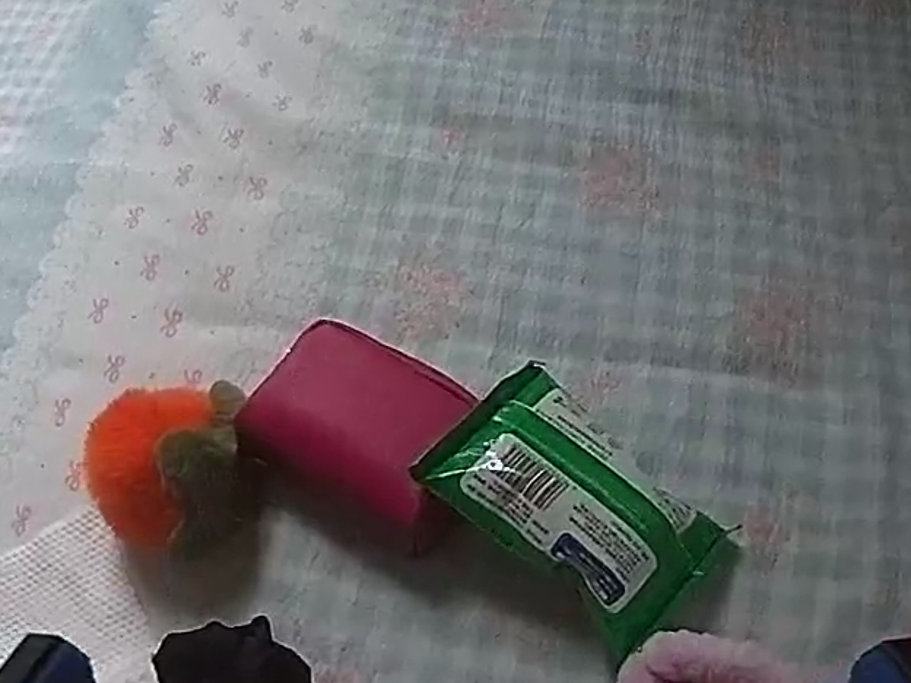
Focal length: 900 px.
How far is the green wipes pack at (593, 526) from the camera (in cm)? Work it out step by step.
Actual size ≈ 11.1 cm
Edge pixels: (468, 414), (679, 603)
Size in pixels = √((679 - 468)² + (603 - 414)²) = 283 px
Distance from the camera = focal length × actual size / size in pixels = 900 × 11.1 / 283 = 35.3 cm
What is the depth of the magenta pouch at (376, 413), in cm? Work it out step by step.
Actual size ≈ 6.5 cm
Edge pixels: (331, 487), (411, 357)
Size in pixels = √((411 - 331)² + (487 - 357)²) = 153 px
Distance from the camera = focal length × actual size / size in pixels = 900 × 6.5 / 153 = 38.2 cm
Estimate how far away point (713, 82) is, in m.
0.472
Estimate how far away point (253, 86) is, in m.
0.514
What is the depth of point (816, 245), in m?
0.418
